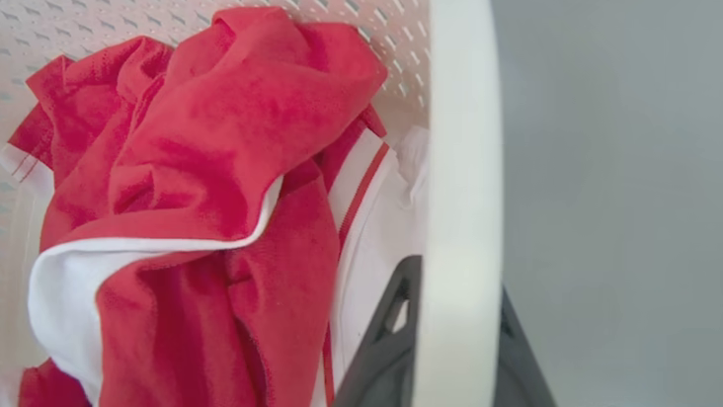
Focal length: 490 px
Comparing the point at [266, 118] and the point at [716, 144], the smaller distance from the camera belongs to the point at [266, 118].
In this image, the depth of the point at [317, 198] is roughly 16.0 cm.
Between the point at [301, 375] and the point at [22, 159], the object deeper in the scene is the point at [22, 159].
